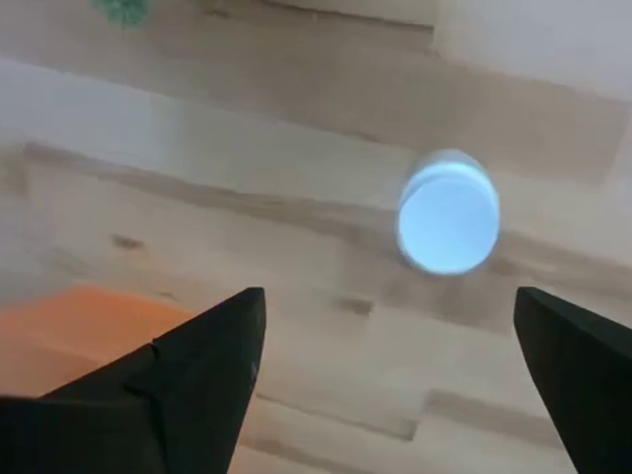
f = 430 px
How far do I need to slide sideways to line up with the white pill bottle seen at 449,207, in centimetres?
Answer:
Right by 2.1 centimetres
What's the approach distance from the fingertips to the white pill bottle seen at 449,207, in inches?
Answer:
2.0 inches
